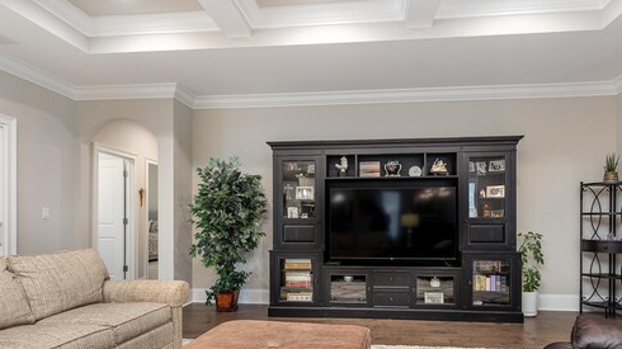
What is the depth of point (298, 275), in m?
4.639
